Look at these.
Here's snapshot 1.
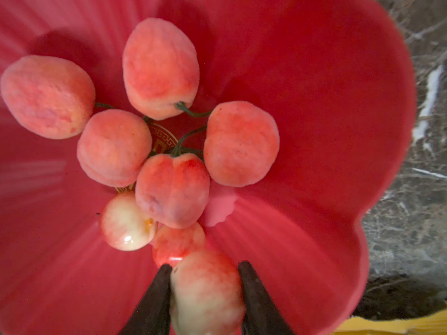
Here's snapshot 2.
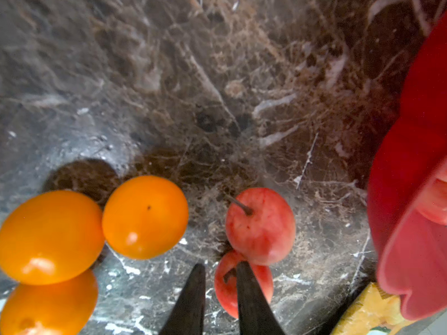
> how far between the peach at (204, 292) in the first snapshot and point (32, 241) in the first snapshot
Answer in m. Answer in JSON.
{"estimate_m": 0.138}
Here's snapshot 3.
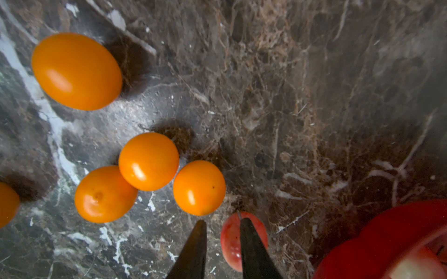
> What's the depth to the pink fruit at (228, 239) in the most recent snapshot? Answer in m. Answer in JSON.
{"estimate_m": 0.107}
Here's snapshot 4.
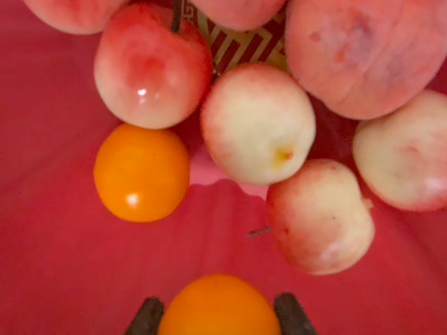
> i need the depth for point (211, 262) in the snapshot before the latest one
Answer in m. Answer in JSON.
{"estimate_m": 0.152}
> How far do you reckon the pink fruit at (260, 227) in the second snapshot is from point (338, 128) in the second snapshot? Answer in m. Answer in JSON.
{"estimate_m": 0.072}
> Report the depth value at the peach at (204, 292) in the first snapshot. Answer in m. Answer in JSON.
{"estimate_m": 0.070}
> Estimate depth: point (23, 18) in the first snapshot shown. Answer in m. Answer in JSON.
{"estimate_m": 0.088}
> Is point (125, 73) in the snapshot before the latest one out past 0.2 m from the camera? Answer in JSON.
{"estimate": false}
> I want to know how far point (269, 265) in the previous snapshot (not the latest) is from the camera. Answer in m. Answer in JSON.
{"estimate_m": 0.061}
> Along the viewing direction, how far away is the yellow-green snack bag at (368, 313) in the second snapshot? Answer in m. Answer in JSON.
{"estimate_m": 0.199}
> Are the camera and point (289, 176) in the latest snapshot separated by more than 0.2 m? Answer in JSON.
{"estimate": false}
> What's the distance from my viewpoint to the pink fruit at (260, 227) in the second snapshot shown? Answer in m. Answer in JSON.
{"estimate_m": 0.087}
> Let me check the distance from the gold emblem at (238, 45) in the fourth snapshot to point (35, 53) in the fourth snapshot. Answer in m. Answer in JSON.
{"estimate_m": 0.072}
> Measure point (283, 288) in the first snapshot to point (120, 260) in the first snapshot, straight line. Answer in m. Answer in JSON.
{"estimate_m": 0.120}
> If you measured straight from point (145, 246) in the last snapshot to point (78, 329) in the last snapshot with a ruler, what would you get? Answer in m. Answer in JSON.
{"estimate_m": 0.032}
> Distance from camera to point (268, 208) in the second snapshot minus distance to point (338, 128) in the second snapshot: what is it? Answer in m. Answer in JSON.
{"estimate_m": -0.021}
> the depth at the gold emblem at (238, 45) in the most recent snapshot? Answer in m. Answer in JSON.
{"estimate_m": 0.110}
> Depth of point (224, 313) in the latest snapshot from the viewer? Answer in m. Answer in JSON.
{"estimate_m": 0.078}
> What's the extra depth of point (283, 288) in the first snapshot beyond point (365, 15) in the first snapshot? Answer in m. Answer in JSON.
{"estimate_m": 0.043}
